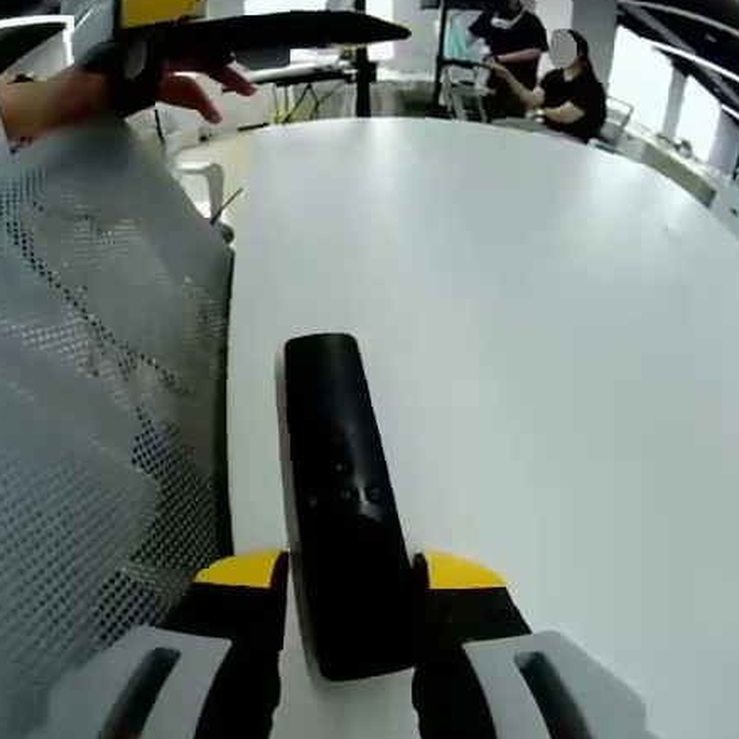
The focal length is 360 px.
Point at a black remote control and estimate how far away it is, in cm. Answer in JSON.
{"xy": [353, 571], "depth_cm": 10.5}
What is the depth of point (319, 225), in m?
0.277
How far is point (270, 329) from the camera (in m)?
0.203
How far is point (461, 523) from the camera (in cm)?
13.3
